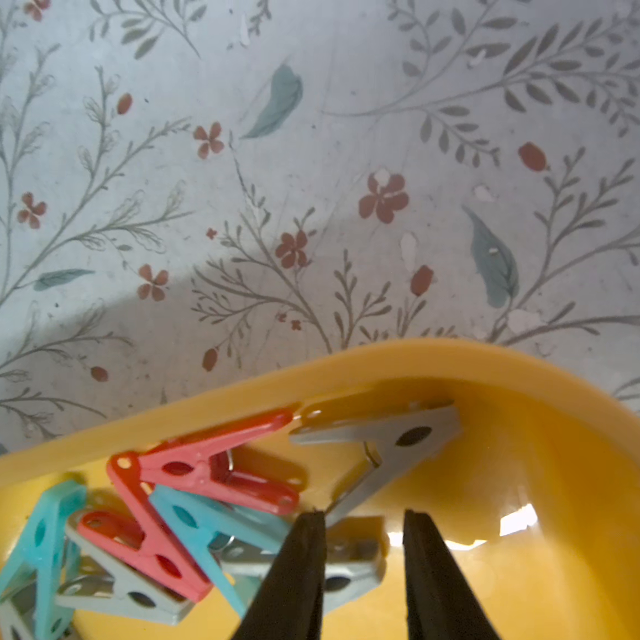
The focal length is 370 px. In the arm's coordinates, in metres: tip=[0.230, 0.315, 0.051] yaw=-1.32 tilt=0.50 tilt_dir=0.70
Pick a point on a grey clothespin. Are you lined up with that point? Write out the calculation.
Grey clothespin: at (402, 440)
Spot straight below the gripper: (383, 488)
Gap right in the image ~ 0.006 m
Gap up in the image ~ 0.015 m
Image right, in the arm's axes = (cos(yaw), sin(yaw)) = (cos(-1.32), sin(-1.32)) = (0.248, -0.969)
Image up, in the arm's axes = (-sin(yaw), cos(yaw)) = (0.969, 0.248)
Move = gap right * image right + gap up * image up = 0.006 * (0.248, -0.969) + 0.015 * (0.969, 0.248) = (0.016, -0.002) m
Target = tip + move = (0.230, 0.315) + (0.016, -0.002) = (0.246, 0.313) m
Length of the move = sqrt(0.016**2 + (-0.002)**2) = 0.016 m
Lined up (within 0.02 m)? 0.016 < 0.02, so yes
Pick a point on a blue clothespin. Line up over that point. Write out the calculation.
Blue clothespin: at (41, 554)
Spot straight below the gripper: (383, 488)
Gap right in the image ~ -0.130 m
Gap up in the image ~ -0.034 m
Image right, in the arm's axes = (cos(yaw), sin(yaw)) = (cos(-1.32), sin(-1.32)) = (0.248, -0.969)
Image up, in the arm's axes = (-sin(yaw), cos(yaw)) = (0.969, 0.248)
Move = gap right * image right + gap up * image up = -0.130 * (0.248, -0.969) + (-0.034) * (0.969, 0.248) = (-0.065, 0.118) m
Target = tip + move = (0.230, 0.315) + (-0.065, 0.118) = (0.165, 0.433) m
Length of the move = sqrt((-0.065)**2 + 0.118**2) = 0.135 m
Lined up before the move (within 0.02 m)? 0.135 >= 0.02, so no
